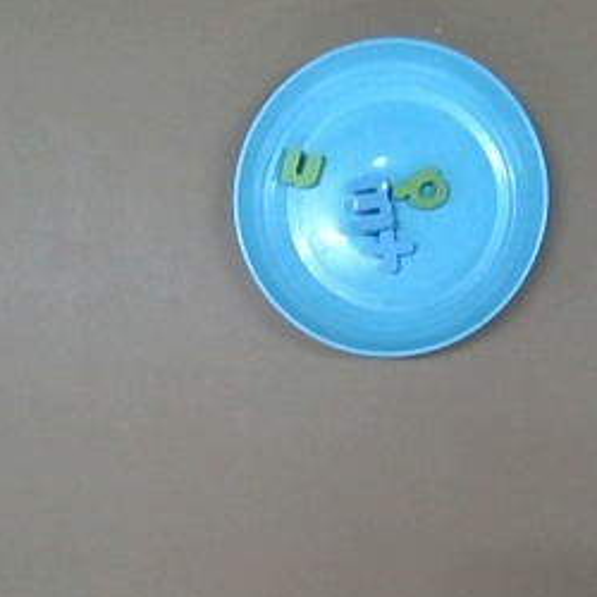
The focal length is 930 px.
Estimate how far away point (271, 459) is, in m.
0.634
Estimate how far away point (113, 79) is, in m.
0.617
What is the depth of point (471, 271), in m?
0.604
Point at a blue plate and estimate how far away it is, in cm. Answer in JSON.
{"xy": [390, 185], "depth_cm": 60.5}
